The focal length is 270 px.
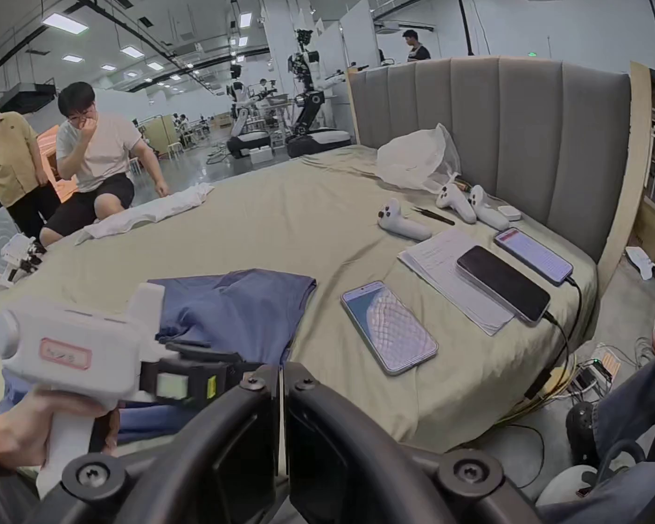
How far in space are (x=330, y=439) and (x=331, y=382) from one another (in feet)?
0.778

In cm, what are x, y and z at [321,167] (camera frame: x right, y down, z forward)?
(-1.6, -36.1, 97.3)

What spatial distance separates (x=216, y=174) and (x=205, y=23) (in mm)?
5396

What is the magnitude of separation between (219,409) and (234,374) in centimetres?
14.7

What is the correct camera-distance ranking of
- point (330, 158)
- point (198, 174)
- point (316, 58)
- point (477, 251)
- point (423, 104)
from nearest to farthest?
point (477, 251) < point (423, 104) < point (330, 158) < point (316, 58) < point (198, 174)

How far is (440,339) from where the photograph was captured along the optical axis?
1.027 ft

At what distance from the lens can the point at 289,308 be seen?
375 millimetres

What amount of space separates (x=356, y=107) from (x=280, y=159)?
7.938 feet

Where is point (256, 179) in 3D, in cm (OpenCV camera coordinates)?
(-27.3, -32.5, 98.5)

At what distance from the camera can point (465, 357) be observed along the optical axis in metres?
0.285

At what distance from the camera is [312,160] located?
1078 millimetres

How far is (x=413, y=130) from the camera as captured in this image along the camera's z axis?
80.8 cm

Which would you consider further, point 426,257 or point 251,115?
point 251,115

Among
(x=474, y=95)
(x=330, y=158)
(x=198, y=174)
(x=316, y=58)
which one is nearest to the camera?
(x=474, y=95)

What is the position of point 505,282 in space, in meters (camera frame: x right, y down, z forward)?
(0.276, 0.034, 0.356)

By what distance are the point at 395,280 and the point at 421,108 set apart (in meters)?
0.623

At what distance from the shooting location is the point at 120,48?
3743mm

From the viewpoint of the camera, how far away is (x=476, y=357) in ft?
0.924

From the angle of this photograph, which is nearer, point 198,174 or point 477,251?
point 477,251

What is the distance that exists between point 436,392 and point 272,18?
265.84 inches

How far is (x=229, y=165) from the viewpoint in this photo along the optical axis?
368.0 centimetres

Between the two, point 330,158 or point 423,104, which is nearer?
point 423,104

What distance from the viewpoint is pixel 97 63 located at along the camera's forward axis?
145.77 inches
